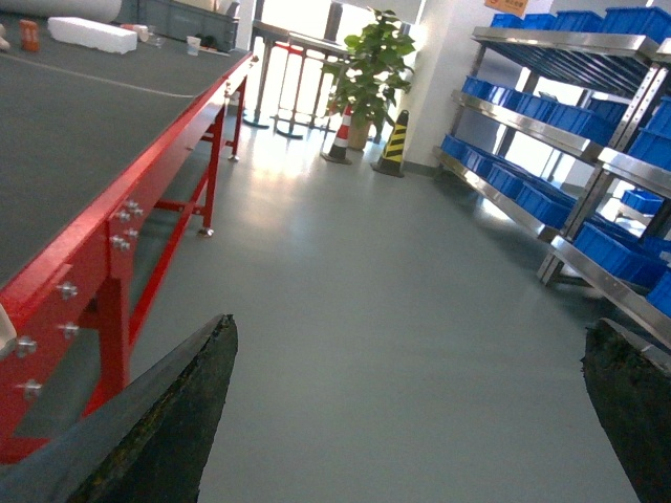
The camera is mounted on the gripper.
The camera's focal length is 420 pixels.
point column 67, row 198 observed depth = 57.8cm
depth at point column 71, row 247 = 48.3cm
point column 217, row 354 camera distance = 9.2cm
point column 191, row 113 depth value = 114.3cm
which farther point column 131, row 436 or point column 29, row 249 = Point column 29, row 249
